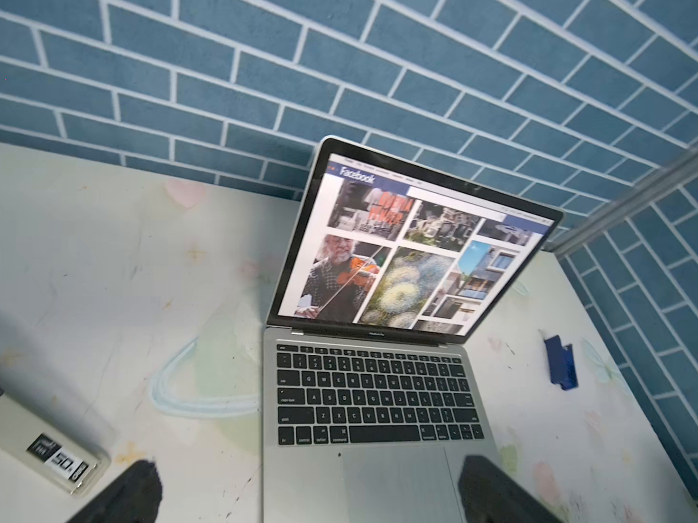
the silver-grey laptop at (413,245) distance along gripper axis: 25.5cm
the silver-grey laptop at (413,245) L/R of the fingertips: right
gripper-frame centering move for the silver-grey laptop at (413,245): 11.0cm to the right, 3.2cm down
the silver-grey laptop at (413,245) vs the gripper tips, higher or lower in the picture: higher
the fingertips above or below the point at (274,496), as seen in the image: above
